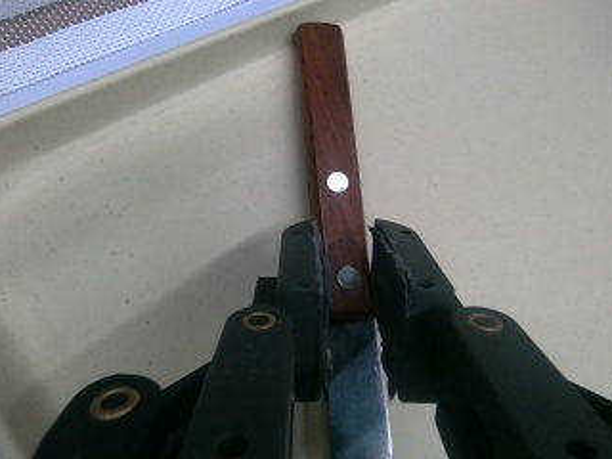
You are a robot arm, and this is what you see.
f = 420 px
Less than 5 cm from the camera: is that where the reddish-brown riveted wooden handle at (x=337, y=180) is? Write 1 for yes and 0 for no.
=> 0
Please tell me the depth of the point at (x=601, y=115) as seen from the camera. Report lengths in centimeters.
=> 17.3 cm
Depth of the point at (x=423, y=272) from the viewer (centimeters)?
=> 7.8 cm
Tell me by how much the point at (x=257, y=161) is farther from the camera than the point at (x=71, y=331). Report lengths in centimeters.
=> 2.8 cm
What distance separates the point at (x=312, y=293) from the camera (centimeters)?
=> 7.4 cm
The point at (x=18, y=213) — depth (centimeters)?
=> 10.6 cm
